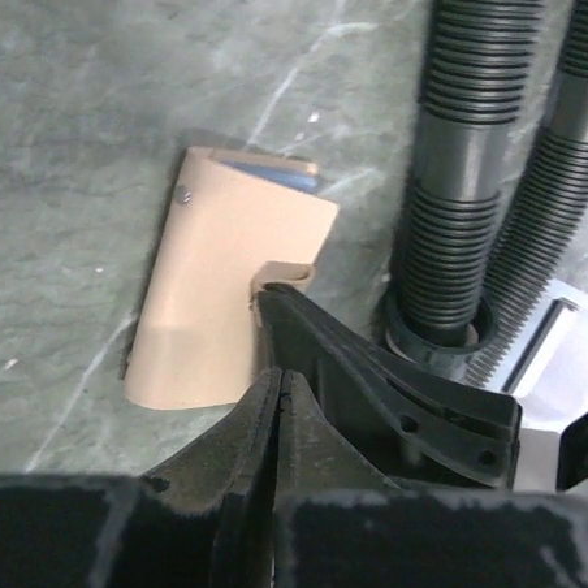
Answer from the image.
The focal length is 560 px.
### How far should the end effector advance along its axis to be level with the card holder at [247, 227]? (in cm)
~9.5 cm.

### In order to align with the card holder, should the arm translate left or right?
Left.

